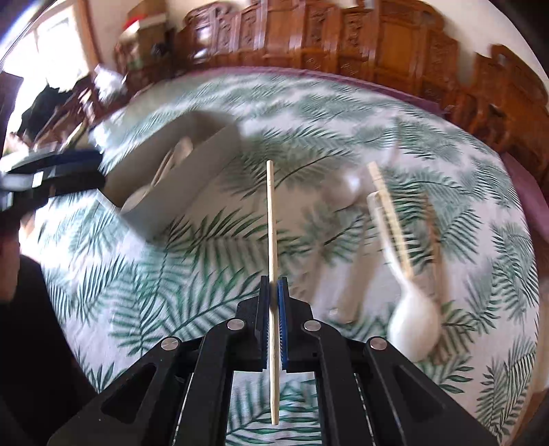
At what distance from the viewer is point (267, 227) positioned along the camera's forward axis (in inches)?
8.32

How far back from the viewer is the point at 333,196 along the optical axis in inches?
9.03

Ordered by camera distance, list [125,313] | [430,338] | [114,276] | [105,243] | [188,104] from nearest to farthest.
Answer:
[430,338] → [125,313] → [114,276] → [105,243] → [188,104]

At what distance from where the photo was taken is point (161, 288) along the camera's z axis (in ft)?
0.588

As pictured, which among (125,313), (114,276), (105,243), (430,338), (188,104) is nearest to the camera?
(430,338)

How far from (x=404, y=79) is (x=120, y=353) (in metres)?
1.372

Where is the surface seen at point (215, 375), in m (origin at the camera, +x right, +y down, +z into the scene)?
(-0.017, 0.044, 0.052)

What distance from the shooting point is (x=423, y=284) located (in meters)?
0.162

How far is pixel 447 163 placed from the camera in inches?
10.40

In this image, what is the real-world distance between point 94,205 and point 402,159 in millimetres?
505

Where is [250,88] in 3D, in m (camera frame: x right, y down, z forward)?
(-0.060, -0.387, 0.474)

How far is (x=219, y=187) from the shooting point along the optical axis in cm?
25.0

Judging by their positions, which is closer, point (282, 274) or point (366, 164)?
point (282, 274)

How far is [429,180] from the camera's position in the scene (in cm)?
23.9

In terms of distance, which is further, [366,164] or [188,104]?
[188,104]

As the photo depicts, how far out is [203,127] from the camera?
12.24 inches

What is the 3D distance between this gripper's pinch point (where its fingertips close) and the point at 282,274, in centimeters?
5.3

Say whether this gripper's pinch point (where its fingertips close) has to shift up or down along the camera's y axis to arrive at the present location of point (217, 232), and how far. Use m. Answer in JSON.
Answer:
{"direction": "up", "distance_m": 0.036}

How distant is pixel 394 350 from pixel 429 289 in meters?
0.146

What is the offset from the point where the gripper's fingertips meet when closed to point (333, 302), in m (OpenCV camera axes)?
(0.048, 0.022, 0.035)

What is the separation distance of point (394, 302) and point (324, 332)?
123mm

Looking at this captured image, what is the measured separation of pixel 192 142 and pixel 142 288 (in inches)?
9.87

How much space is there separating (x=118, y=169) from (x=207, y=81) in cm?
58.4

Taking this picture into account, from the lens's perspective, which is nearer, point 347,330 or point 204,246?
point 347,330

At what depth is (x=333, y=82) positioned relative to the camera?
484mm

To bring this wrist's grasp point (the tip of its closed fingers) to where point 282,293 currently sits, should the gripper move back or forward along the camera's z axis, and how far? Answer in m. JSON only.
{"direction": "back", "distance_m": 0.026}

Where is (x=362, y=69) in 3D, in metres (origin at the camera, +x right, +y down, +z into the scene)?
(0.483, -0.880, 0.822)
